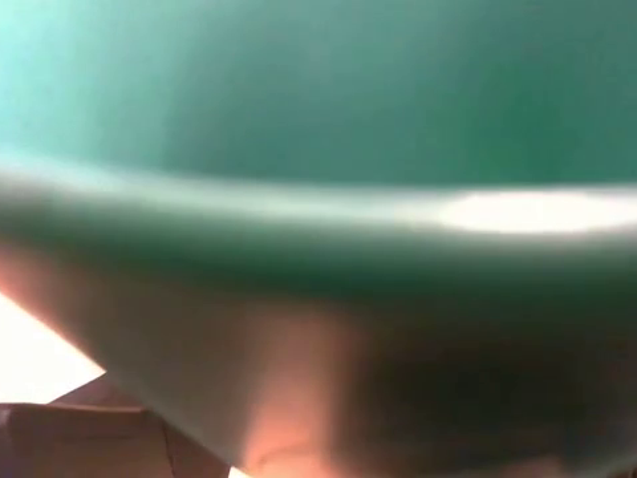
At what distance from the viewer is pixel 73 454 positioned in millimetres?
42

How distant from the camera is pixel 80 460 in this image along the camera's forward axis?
0.141 ft

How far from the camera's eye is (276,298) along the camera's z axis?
0.120ft

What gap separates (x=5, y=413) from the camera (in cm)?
3.7

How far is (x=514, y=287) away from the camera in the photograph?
1.29 inches
